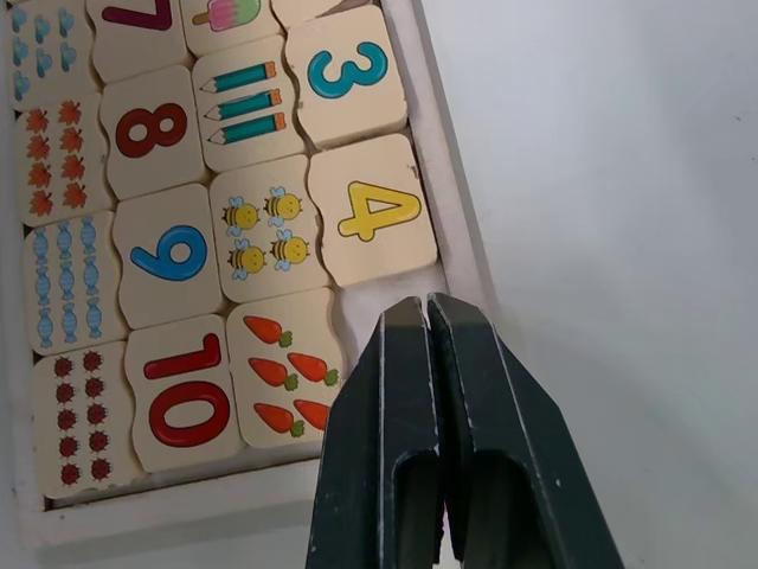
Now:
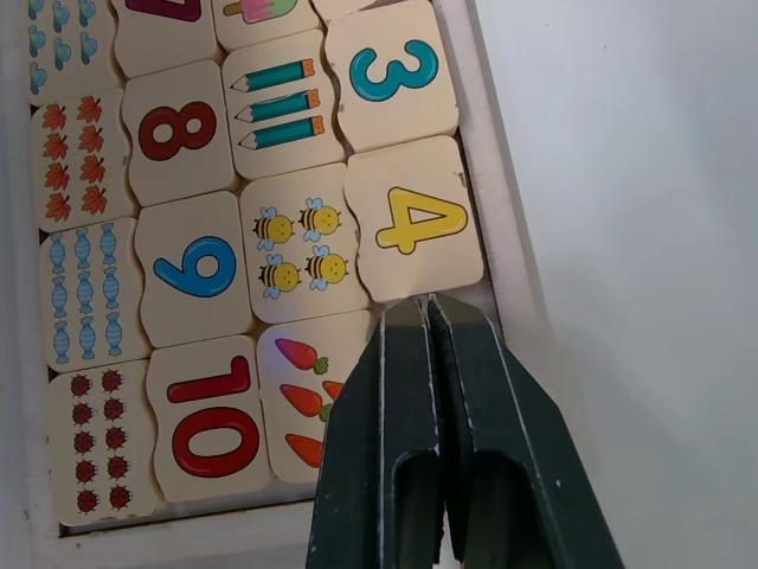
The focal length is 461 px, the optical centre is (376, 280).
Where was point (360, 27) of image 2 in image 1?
[317, 32]
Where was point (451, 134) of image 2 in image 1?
[403, 128]
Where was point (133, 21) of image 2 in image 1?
[109, 32]
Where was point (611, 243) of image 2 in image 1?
[548, 219]
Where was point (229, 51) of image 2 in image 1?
[198, 56]
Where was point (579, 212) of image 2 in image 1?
[518, 192]
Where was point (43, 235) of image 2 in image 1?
[27, 229]
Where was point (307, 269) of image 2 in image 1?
[272, 252]
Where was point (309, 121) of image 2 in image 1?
[272, 118]
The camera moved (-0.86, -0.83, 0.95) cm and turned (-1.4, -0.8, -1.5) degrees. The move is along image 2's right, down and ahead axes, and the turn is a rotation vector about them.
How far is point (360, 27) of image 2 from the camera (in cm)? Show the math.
Same point in image 1: (317, 32)
Lens distortion: small
Without the rotation = (317, 32) rotated by (1.4, 0.8, 1.5) degrees = (330, 16)
Parallax in x = 330 - 360 = -30 px
Pixels from centre = 330 - 376 = -46 px
Depth = (focal length * move right - pixels from centre * move ahead) / parallax = (461 * (-0.86) - (-46) * 0.95) / (-30) = (-396.46 - (-43.7)) / (-30) = -352.76 / (-30) = 11.8 cm
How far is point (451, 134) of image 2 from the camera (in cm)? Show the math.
Same point in image 1: (403, 128)
Lens distortion: small
Without the rotation = (403, 128) rotated by (1.4, 0.8, 1.5) degrees = (414, 116)
Parallax in x = 414 - 451 = -37 px
Pixels from centre = 414 - 376 = 38 px
Depth = (focal length * move right - pixels from centre * move ahead) / parallax = (461 * (-0.86) - 38 * 0.95) / (-37) = (-396.46 - 36.1) / (-37) = -432.56 / (-37) = 11.7 cm
